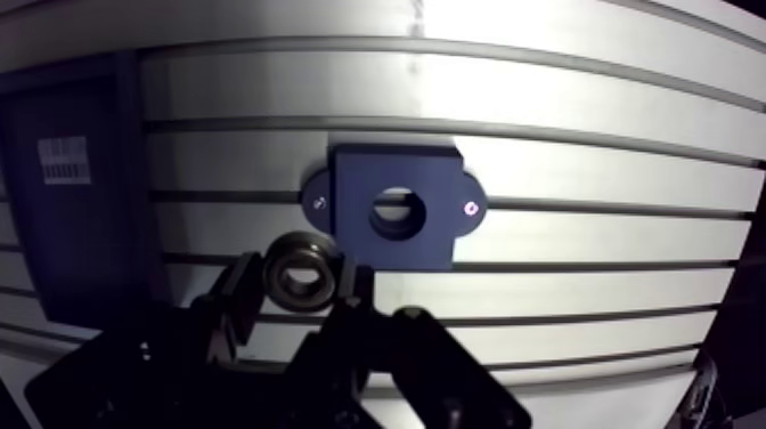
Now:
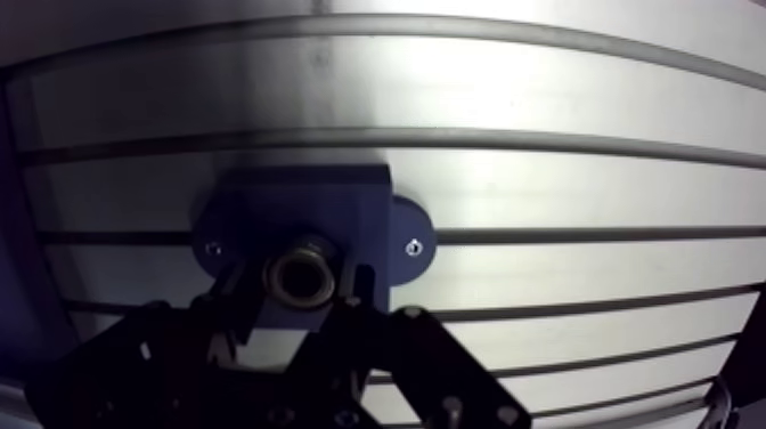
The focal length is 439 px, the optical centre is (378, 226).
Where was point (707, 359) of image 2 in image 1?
[693, 326]
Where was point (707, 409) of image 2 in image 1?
[695, 373]
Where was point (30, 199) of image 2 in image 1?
[148, 161]
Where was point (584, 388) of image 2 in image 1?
[592, 340]
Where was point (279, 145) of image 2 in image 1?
[378, 129]
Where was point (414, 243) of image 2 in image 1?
[471, 204]
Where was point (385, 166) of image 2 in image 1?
[454, 148]
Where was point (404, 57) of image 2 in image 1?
[471, 72]
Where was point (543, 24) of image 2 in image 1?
[565, 53]
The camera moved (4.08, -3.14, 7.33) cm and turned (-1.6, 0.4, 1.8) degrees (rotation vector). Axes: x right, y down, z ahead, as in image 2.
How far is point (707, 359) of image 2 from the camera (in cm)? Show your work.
Same point in image 1: (693, 326)
Lens distortion: too large to triangulate
Depth ≈ 27.5 cm
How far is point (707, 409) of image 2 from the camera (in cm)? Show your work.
Same point in image 1: (695, 373)
Lens distortion: too large to triangulate
Depth ≈ 29.3 cm
